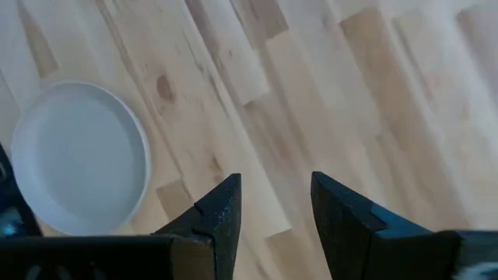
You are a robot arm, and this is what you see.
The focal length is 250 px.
How far should the hand move laterally to line up with the off-white plate at x=82, y=156 (centimetres)?

left by 22.8

Still short of the off-white plate at x=82, y=156 after the jaws advance 34 centimeters straight ahead? Write 1 for yes and 0 for no.

0

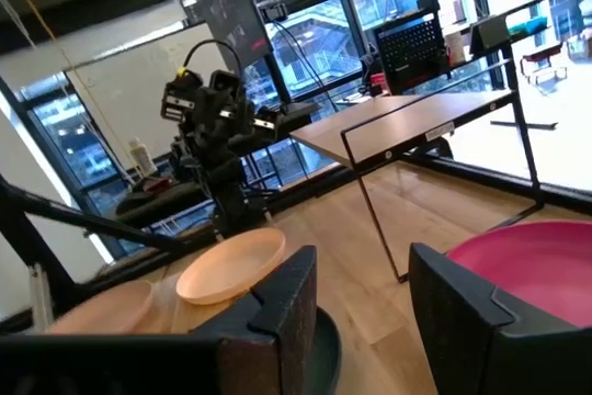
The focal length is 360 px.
How far should the hand move laterally to line up with the pink plate at x=590, y=270 (centimetres)?

right by 21.3

Still short of the pink plate at x=590, y=270 after the jaws advance 10 centimeters straight ahead? Write 1 for yes and 0 for no.

1

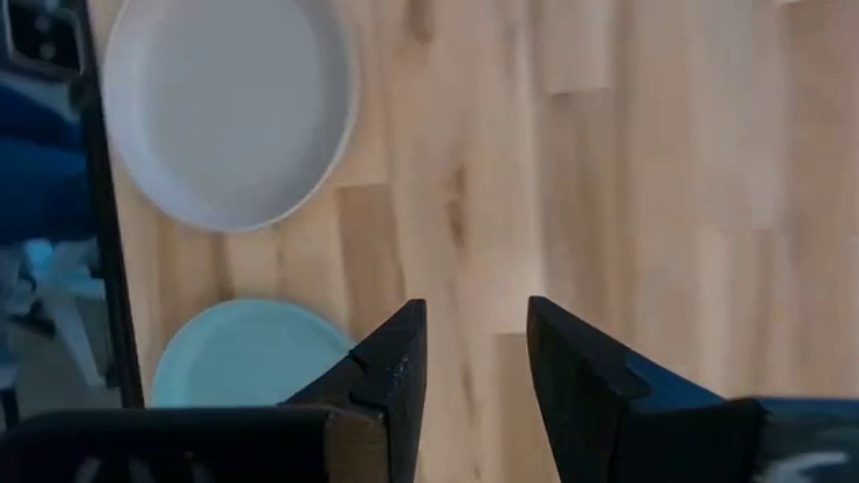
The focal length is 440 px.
How far should the hand move laterally to line up with the off-white plate at x=231, y=73 (centimetres)?

left by 15.4

Still short of the off-white plate at x=231, y=73 after the jaws advance 40 centimeters straight ahead? Write 1 for yes and 0 for no.

0

